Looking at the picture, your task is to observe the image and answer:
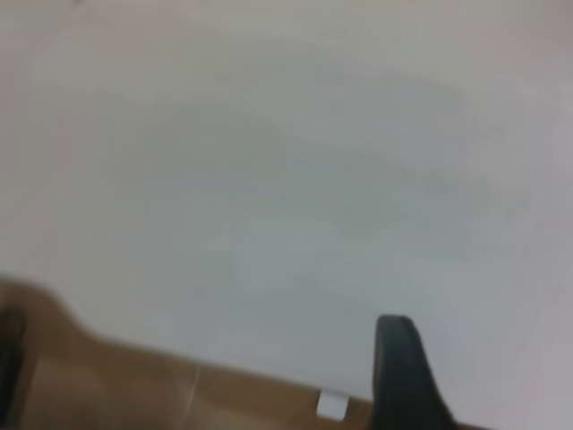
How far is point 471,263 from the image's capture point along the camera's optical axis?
0.432 meters

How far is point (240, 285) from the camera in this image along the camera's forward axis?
41.9 centimetres

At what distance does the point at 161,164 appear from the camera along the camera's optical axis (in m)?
0.449

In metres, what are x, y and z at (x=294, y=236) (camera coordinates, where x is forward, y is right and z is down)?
(0.433, 0.010, 0.014)

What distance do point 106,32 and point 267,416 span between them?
352 millimetres

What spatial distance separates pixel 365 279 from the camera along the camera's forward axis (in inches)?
16.71

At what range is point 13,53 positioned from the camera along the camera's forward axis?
0.476m

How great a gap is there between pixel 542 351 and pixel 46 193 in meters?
0.402

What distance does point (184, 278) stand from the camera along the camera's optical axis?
1.375 feet

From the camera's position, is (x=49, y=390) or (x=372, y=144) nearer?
(x=49, y=390)

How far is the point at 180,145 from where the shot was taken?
1.493 ft

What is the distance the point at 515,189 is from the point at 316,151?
0.547 feet

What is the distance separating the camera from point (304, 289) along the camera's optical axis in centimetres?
42.0

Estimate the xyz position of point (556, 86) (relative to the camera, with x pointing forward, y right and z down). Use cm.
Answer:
(48.5, 24.3, -11.8)

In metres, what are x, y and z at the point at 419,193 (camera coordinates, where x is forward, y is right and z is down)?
(0.449, 0.113, -0.021)

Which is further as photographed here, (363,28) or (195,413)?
(363,28)

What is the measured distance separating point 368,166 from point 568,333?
19.9cm

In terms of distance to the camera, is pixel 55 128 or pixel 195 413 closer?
pixel 195 413

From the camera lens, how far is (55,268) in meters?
0.418

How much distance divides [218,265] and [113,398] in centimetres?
12.0

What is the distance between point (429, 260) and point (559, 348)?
11.4 cm
